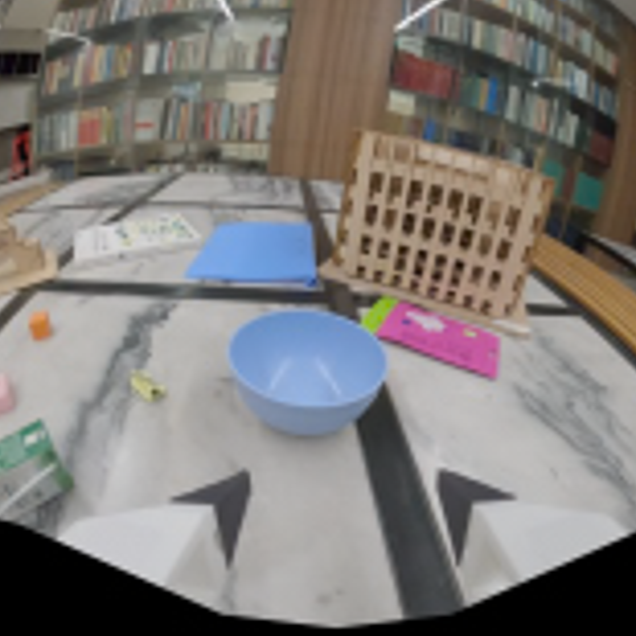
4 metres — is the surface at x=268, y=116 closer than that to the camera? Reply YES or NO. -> YES
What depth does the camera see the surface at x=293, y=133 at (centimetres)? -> Roughly 201.6 centimetres
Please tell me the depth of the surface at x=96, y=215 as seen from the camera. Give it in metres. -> Roughly 0.900 metres
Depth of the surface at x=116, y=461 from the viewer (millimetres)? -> Roughly 270 millimetres
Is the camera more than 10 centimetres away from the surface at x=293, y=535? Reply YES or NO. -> YES
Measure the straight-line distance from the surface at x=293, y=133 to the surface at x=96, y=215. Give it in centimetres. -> Roughly 148.7 centimetres
